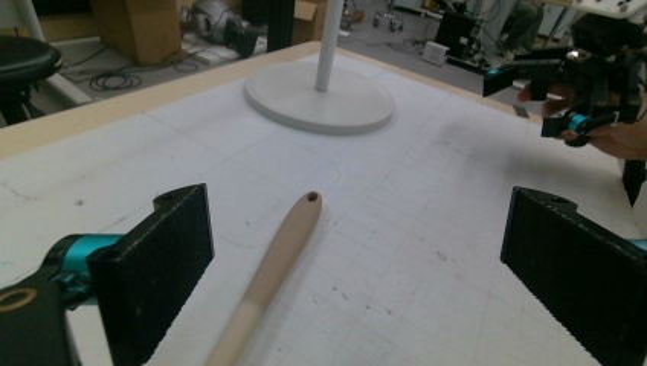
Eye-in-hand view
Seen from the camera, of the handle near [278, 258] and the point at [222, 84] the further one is the point at [222, 84].
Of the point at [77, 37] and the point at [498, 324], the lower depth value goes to the point at [498, 324].
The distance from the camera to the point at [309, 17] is 98 inches.
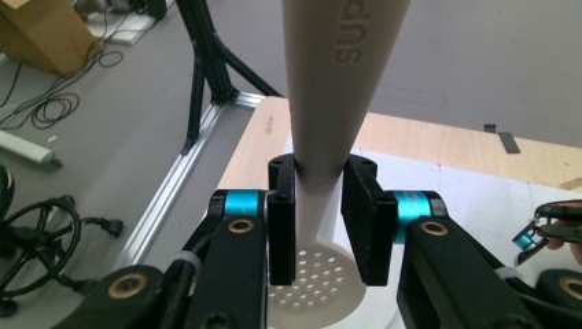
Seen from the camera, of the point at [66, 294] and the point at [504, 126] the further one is the point at [504, 126].
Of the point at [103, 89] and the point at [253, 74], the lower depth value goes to the point at [253, 74].
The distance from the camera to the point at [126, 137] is 55 inches.
